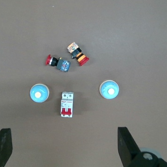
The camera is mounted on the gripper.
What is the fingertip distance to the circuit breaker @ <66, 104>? 39.5 cm
